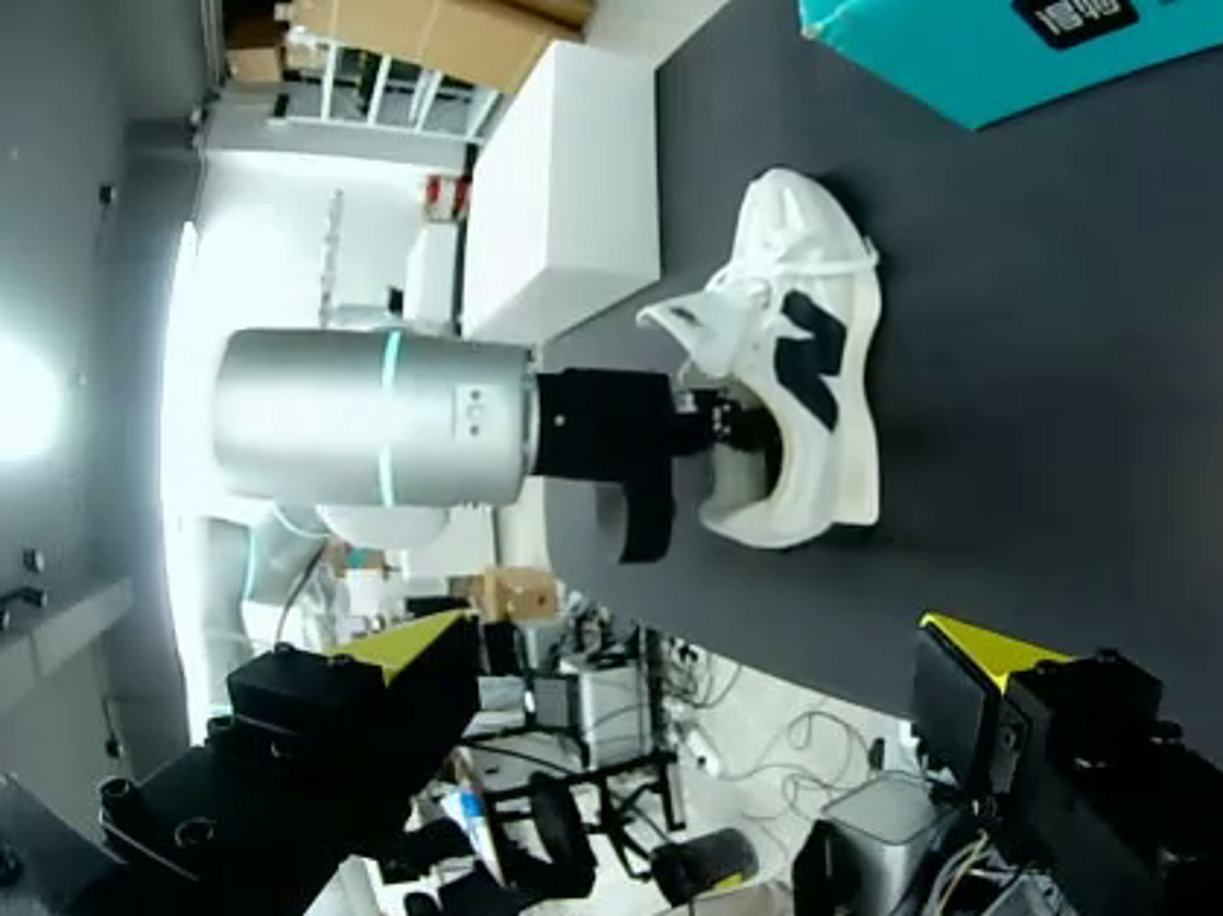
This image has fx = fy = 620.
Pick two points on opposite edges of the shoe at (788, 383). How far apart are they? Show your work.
Physical size ≈ 23.6 cm
Opposite edges: (739, 226), (832, 524)
Size in the image = √((832 − 739)² + (524 − 226)²) = 312 px
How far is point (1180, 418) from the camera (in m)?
0.25
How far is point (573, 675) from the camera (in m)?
1.99
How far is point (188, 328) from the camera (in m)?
3.42
